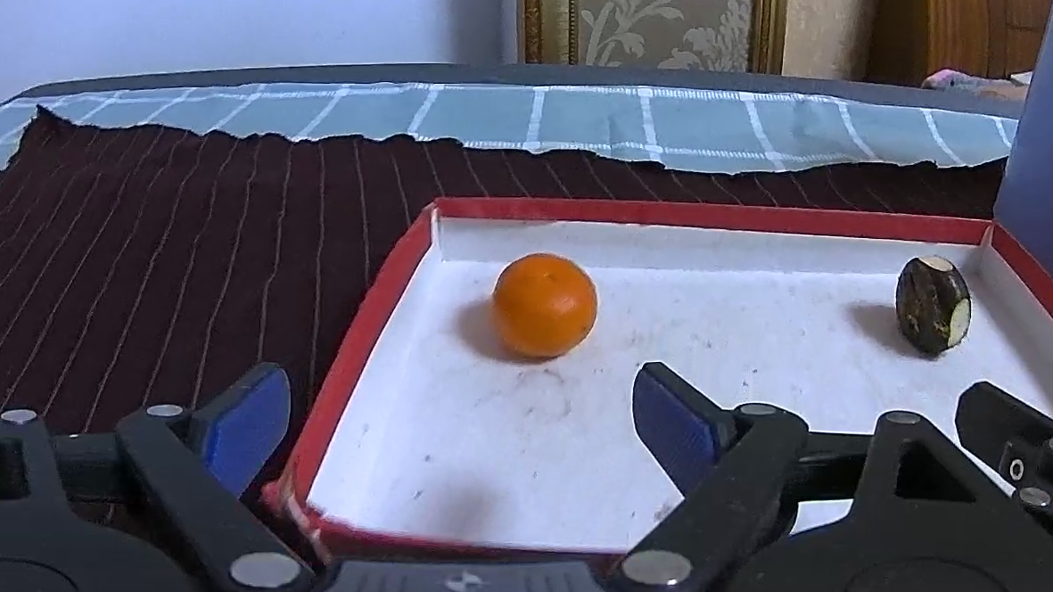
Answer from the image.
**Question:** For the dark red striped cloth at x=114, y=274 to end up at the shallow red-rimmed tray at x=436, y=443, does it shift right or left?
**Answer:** right

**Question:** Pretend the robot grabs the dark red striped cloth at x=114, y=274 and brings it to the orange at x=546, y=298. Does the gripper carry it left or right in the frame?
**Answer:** right

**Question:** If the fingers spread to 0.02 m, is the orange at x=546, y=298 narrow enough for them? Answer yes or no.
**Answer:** no

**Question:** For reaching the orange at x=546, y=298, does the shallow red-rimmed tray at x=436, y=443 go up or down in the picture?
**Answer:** up

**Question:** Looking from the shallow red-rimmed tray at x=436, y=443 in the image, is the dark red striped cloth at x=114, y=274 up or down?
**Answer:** up

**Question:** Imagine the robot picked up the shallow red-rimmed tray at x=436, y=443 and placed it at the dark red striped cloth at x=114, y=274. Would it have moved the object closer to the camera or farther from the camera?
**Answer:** farther

